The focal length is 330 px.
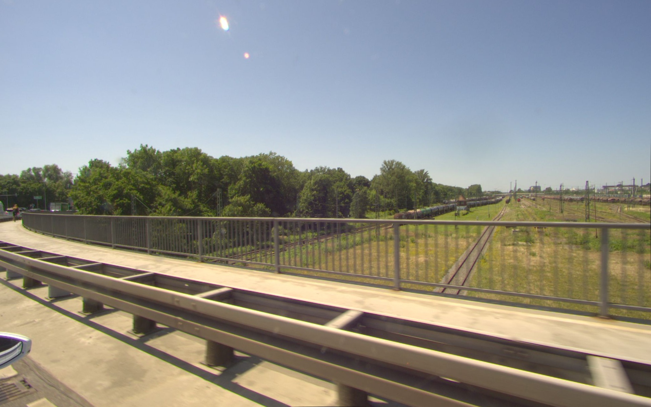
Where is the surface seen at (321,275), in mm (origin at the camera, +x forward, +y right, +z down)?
(41975, -546, 8030)

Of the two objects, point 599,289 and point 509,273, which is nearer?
point 599,289

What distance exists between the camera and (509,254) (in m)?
53.8

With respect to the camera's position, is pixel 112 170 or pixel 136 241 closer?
pixel 136 241

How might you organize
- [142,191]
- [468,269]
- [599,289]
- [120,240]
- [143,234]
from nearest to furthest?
[143,234] < [120,240] < [599,289] < [468,269] < [142,191]

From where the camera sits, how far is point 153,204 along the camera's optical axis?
69.8 meters

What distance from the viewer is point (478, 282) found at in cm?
3733

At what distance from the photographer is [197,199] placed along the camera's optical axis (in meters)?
75.1

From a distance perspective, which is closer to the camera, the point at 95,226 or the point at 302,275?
the point at 95,226

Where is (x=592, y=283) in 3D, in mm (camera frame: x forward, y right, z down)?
(35915, 28740, 7642)

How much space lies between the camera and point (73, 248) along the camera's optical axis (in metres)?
10.8

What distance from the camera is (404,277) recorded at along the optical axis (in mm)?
39721

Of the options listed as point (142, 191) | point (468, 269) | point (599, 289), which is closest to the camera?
point (599, 289)

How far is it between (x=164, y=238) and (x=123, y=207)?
213ft

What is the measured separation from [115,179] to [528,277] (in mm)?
73591

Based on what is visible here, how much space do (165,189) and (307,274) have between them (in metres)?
50.4

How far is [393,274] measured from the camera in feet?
136

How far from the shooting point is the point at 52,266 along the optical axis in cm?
428

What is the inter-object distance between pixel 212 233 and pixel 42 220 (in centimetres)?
1527

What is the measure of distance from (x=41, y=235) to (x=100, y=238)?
6.99m

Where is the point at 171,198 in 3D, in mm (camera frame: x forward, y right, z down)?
(71816, -33431, -2312)

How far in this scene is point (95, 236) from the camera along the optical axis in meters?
11.4

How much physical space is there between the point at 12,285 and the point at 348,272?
39019mm
